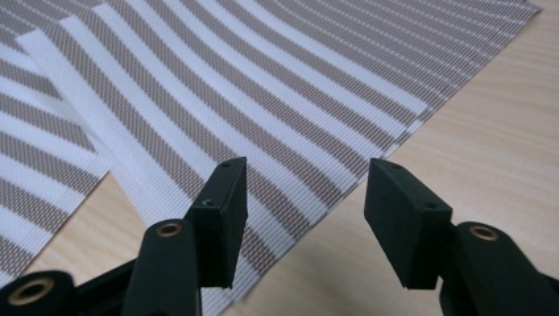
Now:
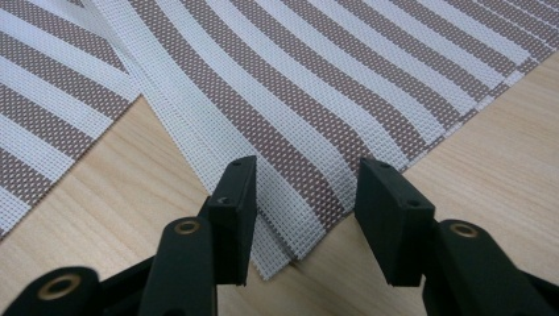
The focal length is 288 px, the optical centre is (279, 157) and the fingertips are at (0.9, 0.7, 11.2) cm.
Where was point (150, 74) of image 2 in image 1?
[116, 152]
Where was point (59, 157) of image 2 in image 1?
[40, 233]
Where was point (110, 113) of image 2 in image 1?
[82, 190]
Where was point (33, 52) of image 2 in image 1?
[20, 142]
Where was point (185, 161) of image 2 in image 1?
[144, 225]
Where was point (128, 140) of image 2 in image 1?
[98, 211]
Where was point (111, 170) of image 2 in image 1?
[84, 240]
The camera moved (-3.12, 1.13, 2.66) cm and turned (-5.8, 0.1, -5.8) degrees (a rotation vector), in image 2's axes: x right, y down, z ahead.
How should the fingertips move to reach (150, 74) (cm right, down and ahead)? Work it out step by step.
Match in image 1: (116, 152)
Lens distortion: small
With the camera's turn undone = (116, 152) rotated by (5.8, -0.1, 5.8) degrees = (117, 106)
Shift in x = 117 - 150 = -33 px
Pixels from centre = 117 - 279 = -162 px
Depth = (focal length · move right - pixels from centre · move ahead) / shift = (288 · (-3.12) - (-162) · 2.66) / (-33) = (-898.56 - (-430.92)) / (-33) = -467.64 / (-33) = 14.2 cm
Right of the camera = (x - centre x) · depth / focal length = (150 - 279) · 14.2 / 288 = -6.4 cm
Down from the camera = (y - centre y) · depth / focal length = (74 - 157) · 14.2 / 288 = -4.1 cm
From the fingertips = (right, down, depth) - fingertips = (-6.4, -4.1, 14.2) - (0.9, 0.7, 11.2) = (-7.3, -4.8, 3.0) cm
Between the fingers? no
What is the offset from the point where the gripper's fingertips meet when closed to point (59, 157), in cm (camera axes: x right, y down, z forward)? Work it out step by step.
Match in image 1: (40, 233)
Lens distortion: small
With the camera's turn undone = (40, 233) rotated by (5.8, -0.1, 5.8) degrees = (38, 179)
Shift in y = 179 - 157 = 22 px
Pixels from centre = 179 - 157 = 22 px
Depth = (focal length · move down - pixels from centre · move ahead) / shift = (288 · 1.13 - 22 · 2.66) / 22 = (325.44 - 58.52) / 22 = 266.92 / 22 = 12.1 cm
Right of the camera = (x - centre x) · depth / focal length = (59 - 279) · 12.1 / 288 = -9.2 cm
Down from the camera = (y - centre y) · depth / focal length = (157 - 157) · 12.1 / 288 = 0.0 cm
From the fingertips = (right, down, depth) - fingertips = (-9.2, 0.0, 12.1) - (0.9, 0.7, 11.2) = (-10.1, -0.7, 0.9) cm
Between the fingers? no
